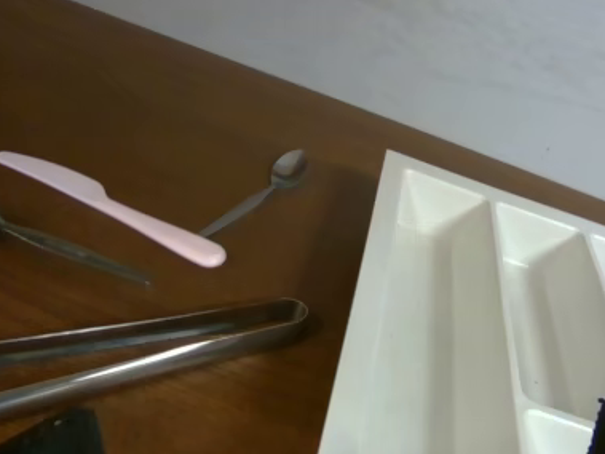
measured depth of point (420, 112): 59.0 cm.
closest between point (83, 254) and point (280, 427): Point (280, 427).
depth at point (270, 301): 32.3 cm.
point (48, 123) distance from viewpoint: 43.1 cm.
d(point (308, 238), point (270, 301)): 8.2 cm.
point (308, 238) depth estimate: 39.2 cm.
